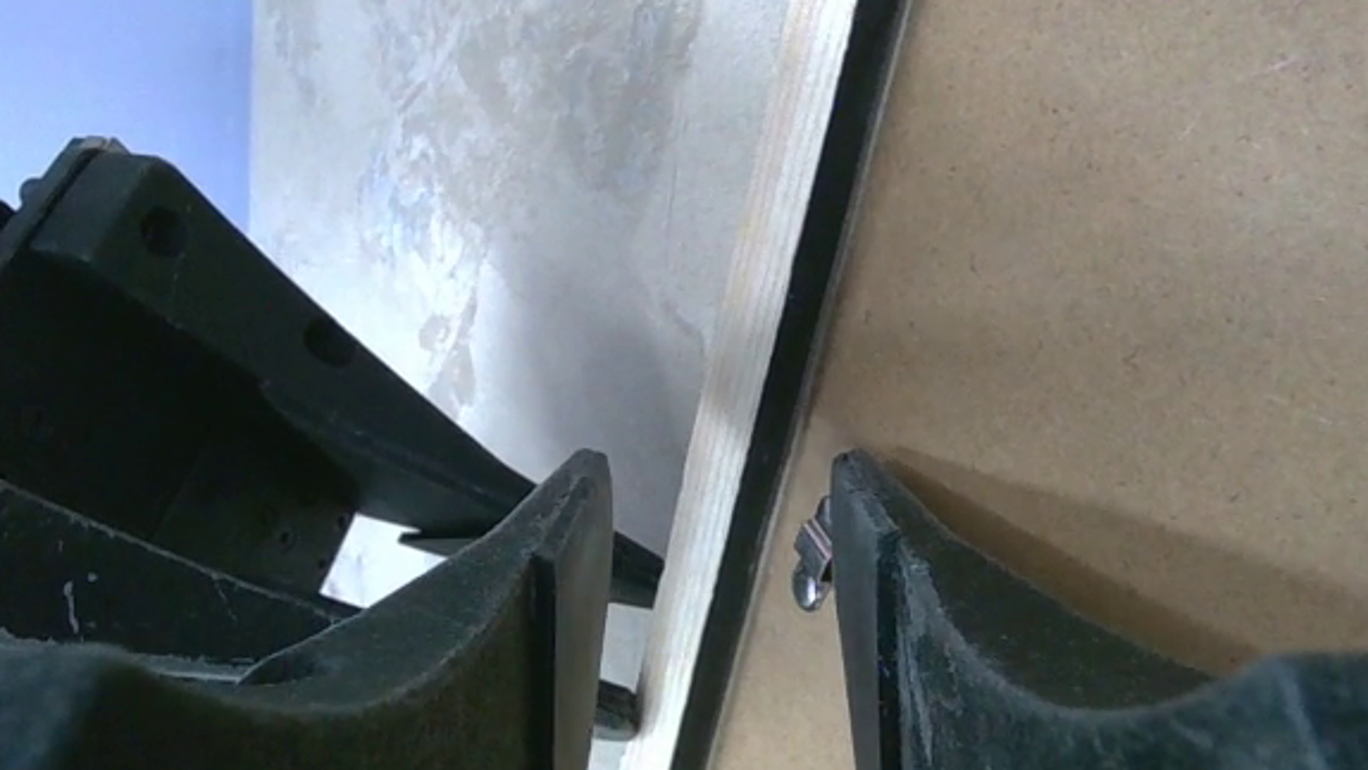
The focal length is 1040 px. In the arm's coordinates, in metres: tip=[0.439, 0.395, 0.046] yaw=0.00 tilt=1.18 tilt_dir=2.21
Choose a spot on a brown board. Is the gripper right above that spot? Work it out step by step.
Brown board: pixel (1278, 334)
Going straight down, the gripper lands at: (823, 460)
Offset right in the picture ≈ 0.069 m
Offset up in the picture ≈ 0.021 m
Picture right, in the arm's axes = (cos(yaw), sin(yaw)) = (cos(0.00), sin(0.00)) = (1.000, 0.000)
Picture up, in the arm's axes = (-sin(yaw), cos(yaw)) = (0.000, 1.000)
Move = offset right × picture right + offset up × picture up = 0.069 × (1.000, 0.000) + 0.021 × (0.000, 1.000) = (0.069, 0.021) m
New position = tip + move = (0.439, 0.395) + (0.069, 0.021) = (0.508, 0.416) m
Distance to move = √(0.069² + 0.021²) = 0.072 m
Lined up (within 0.02 m)? 0.072 ≥ 0.02, so no
